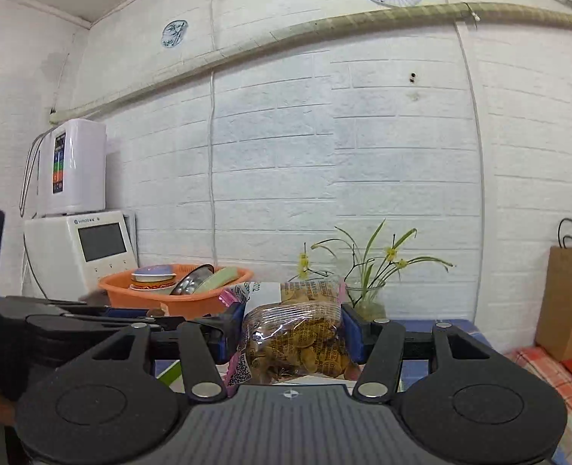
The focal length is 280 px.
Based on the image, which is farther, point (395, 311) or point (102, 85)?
point (102, 85)

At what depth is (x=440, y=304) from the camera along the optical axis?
57.5cm

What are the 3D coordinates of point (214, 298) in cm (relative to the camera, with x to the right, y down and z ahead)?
(-13.0, 11.8, 49.2)

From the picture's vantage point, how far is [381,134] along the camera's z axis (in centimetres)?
58.4

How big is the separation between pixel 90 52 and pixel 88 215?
0.86 m

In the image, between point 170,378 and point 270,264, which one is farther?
point 270,264

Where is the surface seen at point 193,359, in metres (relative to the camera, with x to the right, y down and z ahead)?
(-0.025, 0.034, 0.067)

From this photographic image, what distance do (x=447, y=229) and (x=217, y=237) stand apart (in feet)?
1.85

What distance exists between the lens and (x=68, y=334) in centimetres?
10.3

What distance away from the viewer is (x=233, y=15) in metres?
0.65

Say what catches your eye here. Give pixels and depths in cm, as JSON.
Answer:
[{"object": "snack bag", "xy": [296, 337], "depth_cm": 11.5}]

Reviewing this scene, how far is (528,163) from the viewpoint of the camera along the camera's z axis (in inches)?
18.70

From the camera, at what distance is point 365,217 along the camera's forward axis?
61.3 cm

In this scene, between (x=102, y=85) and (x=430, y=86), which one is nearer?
(x=430, y=86)

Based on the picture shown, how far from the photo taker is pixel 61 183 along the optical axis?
2.033 ft

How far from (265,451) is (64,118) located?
129.0 cm

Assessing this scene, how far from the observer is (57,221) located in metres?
0.60

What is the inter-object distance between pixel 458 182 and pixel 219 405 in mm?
649
